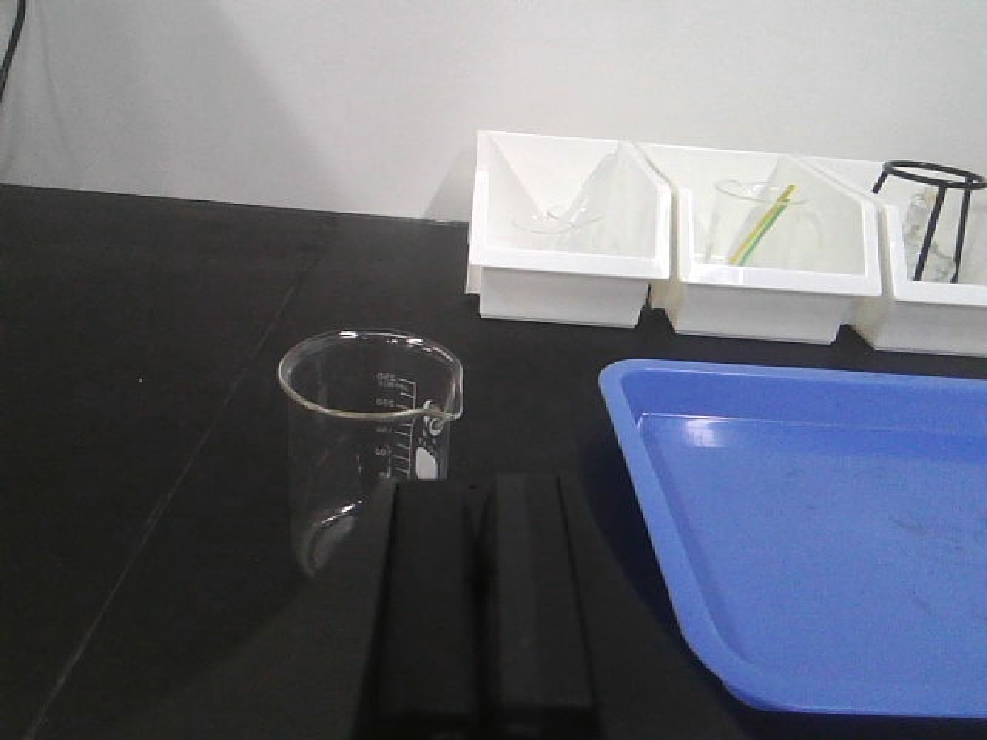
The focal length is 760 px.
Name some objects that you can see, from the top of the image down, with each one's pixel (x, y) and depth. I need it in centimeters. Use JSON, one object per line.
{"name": "clear glass beaker", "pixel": [753, 224], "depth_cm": 63.8}
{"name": "white plastic bin", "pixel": [571, 230], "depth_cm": 64.8}
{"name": "yellow green stick", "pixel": [741, 255], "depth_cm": 66.3}
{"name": "white plastic bin", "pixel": [810, 301], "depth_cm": 59.1}
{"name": "white plastic bin", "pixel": [909, 315], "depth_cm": 59.3}
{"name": "clear glass beaker", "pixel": [367, 407], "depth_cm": 35.9}
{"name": "blue plastic tray", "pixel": [819, 537], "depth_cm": 39.1}

